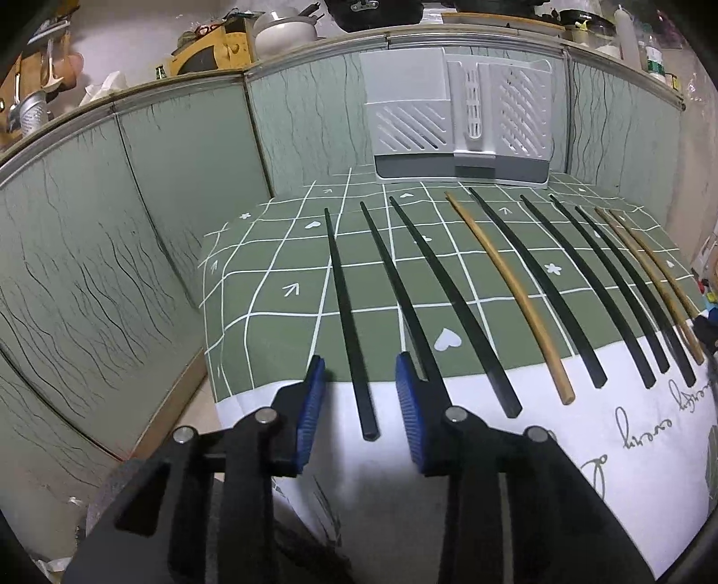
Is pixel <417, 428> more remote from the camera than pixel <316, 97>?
no

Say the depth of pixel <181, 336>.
0.597 m

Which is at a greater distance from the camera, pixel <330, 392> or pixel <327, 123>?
pixel <327, 123>

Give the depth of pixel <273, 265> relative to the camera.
0.215 m

